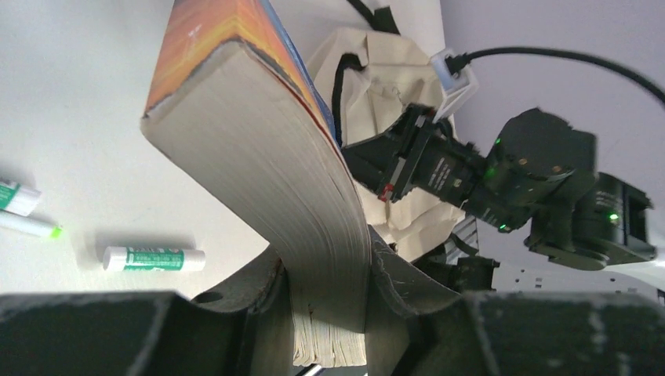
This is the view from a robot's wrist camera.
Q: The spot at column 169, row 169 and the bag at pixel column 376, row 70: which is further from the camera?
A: The bag at pixel column 376, row 70.
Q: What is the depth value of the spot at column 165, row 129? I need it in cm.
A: 6.6 cm.
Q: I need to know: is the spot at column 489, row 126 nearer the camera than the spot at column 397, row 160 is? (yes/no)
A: No.
